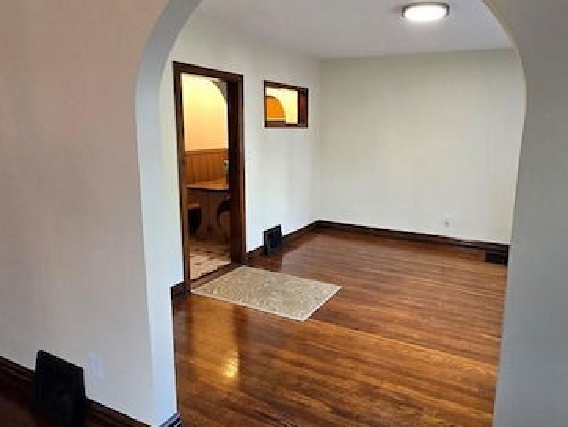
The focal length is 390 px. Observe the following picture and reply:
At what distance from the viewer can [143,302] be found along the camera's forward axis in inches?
69.3

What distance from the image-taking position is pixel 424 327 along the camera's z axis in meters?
2.87

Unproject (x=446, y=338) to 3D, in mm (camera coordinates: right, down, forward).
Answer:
(1188, 893, 2698)

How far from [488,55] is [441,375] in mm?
3665

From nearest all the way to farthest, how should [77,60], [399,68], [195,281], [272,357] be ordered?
[77,60]
[272,357]
[195,281]
[399,68]

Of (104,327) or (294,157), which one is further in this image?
(294,157)

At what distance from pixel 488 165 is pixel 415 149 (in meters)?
0.92

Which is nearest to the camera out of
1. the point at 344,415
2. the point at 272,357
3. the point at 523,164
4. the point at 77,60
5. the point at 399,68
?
the point at 523,164

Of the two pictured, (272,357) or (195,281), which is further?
(195,281)

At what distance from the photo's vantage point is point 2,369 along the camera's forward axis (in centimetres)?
248

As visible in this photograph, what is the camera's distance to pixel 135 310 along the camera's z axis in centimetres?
180

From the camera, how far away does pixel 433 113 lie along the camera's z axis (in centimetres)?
463

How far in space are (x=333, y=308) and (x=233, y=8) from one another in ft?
8.41

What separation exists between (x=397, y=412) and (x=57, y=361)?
5.80 ft

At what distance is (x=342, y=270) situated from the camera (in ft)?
13.4

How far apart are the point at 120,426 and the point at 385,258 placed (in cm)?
317

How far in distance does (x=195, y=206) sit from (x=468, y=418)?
3.91 m

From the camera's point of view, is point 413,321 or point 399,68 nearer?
point 413,321

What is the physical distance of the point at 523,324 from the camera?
96 cm

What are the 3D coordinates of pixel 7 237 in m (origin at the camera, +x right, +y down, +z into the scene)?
(-1.39, 0.12, 2.22)

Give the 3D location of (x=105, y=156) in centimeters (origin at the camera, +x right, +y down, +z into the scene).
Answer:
(-71, -24, 170)

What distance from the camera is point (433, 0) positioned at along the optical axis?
8.54 ft

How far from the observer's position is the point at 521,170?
0.90m
